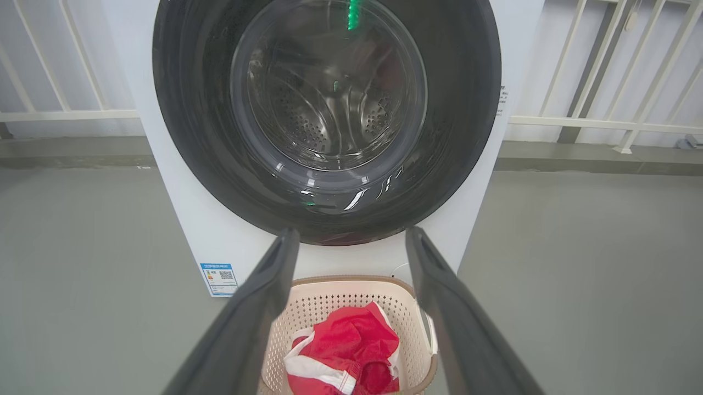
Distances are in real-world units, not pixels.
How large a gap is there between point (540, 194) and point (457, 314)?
1354 mm

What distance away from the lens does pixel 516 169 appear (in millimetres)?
1352

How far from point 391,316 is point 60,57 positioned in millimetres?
1625

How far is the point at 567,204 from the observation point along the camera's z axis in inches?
42.95

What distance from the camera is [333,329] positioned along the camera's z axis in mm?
499

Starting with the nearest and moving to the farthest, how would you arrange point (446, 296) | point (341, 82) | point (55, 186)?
point (446, 296) → point (341, 82) → point (55, 186)

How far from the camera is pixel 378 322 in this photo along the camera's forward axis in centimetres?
51.0

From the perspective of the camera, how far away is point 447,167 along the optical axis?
43.6cm

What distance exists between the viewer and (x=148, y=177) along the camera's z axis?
1204 mm

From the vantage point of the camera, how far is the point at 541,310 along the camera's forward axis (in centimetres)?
66.5

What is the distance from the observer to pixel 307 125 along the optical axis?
1.550 feet

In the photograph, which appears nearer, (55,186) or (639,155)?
(55,186)

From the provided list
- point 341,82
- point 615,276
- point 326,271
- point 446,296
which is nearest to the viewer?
point 446,296

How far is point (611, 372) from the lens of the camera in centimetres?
53.6

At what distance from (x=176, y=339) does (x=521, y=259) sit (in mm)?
948

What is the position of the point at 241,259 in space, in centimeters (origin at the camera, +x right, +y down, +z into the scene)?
(-23.9, 10.4, 58.1)

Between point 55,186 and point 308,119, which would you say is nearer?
point 308,119

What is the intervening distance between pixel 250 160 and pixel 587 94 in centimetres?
174.5

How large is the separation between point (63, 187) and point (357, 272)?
1393 mm

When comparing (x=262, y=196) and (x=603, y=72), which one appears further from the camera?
(x=603, y=72)

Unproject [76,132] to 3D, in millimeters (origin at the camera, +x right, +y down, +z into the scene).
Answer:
(-1401, -409, 1296)

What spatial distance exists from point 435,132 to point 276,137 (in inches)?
10.75

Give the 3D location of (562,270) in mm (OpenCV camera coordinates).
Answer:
(623, 174, 779)
